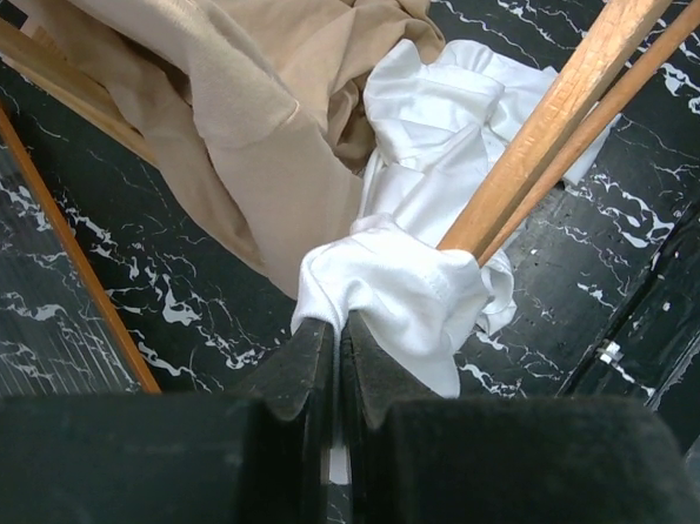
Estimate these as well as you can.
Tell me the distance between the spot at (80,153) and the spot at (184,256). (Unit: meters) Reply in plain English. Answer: Somewhere around 0.155 metres.
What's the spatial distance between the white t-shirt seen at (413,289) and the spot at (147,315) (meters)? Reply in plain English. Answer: About 0.397 metres, straight-line.
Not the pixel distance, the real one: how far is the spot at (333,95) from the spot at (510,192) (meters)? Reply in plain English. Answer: The distance is about 0.266 metres.
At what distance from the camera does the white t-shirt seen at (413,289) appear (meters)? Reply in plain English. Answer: It's roughly 0.141 metres from the lens.
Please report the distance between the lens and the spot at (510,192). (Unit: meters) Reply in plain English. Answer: 0.144 metres, roughly.
